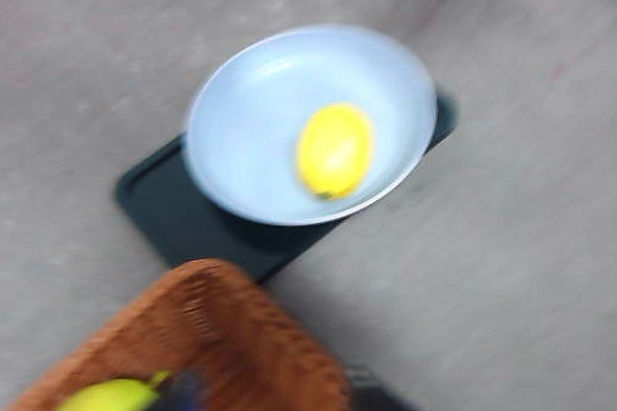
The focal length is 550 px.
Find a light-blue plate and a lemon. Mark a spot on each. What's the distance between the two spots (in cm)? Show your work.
Light-blue plate: at (252, 109), depth ≈ 50.7 cm
Lemon: at (335, 143), depth ≈ 41.1 cm
Offset in the image plane ≈ 8.5 cm
Depth offset = 50.7 − 41.1 = 9.6 cm
Total distance = √(offset in the image plane² + depth offset²) = √(8.5² + 9.6²) = 12.8 cm
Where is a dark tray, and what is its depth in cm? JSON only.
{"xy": [180, 220], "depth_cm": 46.9}
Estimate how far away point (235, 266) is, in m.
0.44
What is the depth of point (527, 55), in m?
0.49
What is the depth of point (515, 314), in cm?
38.4
